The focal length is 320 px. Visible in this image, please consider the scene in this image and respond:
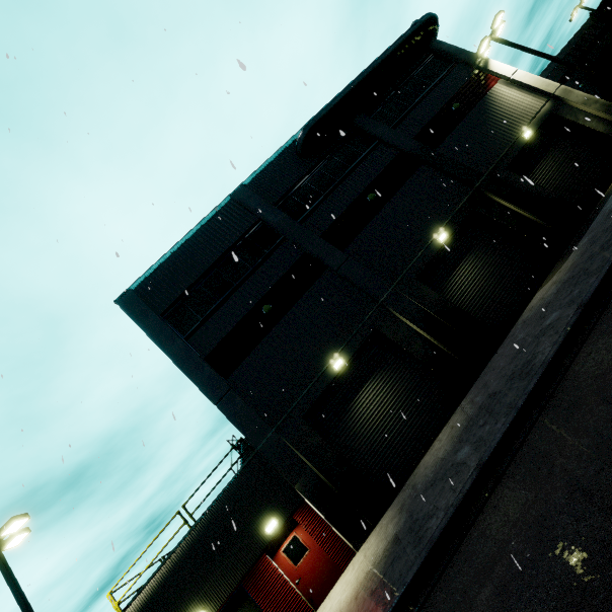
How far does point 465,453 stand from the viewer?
28.8 ft

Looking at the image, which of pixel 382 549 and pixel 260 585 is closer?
pixel 382 549

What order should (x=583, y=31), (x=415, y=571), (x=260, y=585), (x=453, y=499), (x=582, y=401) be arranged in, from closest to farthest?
(x=582, y=401) → (x=415, y=571) → (x=453, y=499) → (x=260, y=585) → (x=583, y=31)

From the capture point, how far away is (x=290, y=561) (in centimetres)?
1174

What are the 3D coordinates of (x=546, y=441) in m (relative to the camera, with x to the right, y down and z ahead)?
(4.65, 2.61, 6.34)

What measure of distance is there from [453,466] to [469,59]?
23.0m

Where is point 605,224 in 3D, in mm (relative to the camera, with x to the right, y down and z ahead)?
(10868, -2981, 11740)

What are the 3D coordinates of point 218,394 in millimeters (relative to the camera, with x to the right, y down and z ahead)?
(-3730, 3732, 13803)

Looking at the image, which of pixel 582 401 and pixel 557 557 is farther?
pixel 582 401

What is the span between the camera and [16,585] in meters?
11.4

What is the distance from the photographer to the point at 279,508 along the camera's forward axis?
12.3 metres

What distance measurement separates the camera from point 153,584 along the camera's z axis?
38.9 ft

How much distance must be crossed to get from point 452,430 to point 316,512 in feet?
18.9

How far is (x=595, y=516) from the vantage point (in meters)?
4.24

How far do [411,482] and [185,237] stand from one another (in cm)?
1500

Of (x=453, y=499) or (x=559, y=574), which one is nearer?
(x=559, y=574)

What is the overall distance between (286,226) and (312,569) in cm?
1427

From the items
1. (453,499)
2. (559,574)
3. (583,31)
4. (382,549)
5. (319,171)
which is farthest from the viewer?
(583,31)

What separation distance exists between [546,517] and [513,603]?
4.21ft

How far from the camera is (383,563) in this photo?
8638mm

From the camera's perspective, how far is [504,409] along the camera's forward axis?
8447 millimetres

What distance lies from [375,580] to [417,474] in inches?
148

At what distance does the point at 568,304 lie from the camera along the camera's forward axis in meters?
9.47
